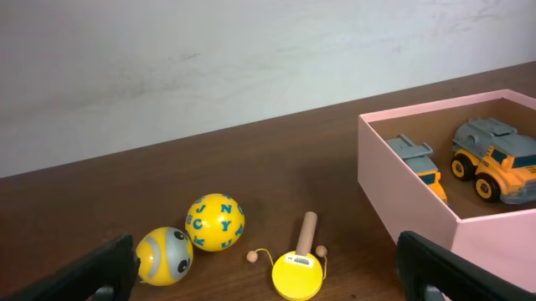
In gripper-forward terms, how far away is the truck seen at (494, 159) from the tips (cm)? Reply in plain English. Only counting the approach direction, the truck seen at (494, 159) is forward of the fingertip plane by 19 cm.
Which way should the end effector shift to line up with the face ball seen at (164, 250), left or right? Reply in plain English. For alignment with the face ball seen at (164, 250), the direction of travel is left.
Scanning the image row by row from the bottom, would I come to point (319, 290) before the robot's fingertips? Yes.
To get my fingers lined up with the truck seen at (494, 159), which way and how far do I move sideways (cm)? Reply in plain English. The lateral move that lines the hand up with the truck seen at (494, 159) is 25 cm to the right.
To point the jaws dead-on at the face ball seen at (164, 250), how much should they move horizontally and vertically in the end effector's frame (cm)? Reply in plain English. The sideways and vertical offset from the gripper's axis to the face ball seen at (164, 250) is 10 cm to the left and 13 cm down.
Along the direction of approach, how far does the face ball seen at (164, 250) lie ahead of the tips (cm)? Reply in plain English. Along the gripper's pointing direction, the face ball seen at (164, 250) lies ahead of the fingertips by 12 cm.
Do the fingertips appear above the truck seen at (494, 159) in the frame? No.
